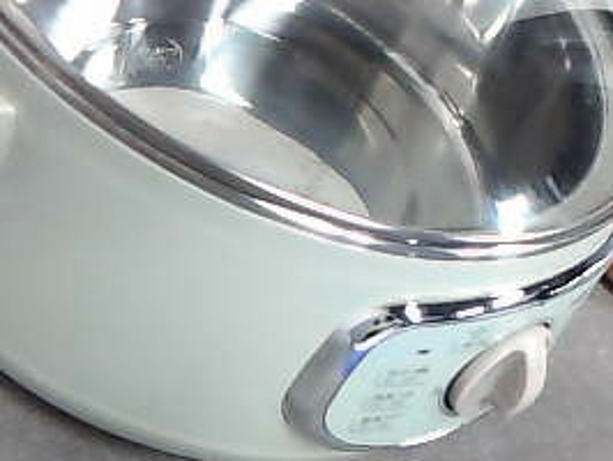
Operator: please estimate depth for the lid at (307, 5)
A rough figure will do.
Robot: 42 cm.
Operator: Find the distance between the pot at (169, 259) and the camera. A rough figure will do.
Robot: 27 cm.
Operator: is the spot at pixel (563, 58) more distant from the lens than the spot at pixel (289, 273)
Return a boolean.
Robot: True
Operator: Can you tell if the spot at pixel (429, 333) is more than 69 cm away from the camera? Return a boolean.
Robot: False
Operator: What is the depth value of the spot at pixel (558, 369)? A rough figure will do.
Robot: 45 cm.
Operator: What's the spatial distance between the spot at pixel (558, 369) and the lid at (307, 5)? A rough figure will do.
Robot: 19 cm.
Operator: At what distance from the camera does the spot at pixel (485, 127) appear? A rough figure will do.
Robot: 43 cm.
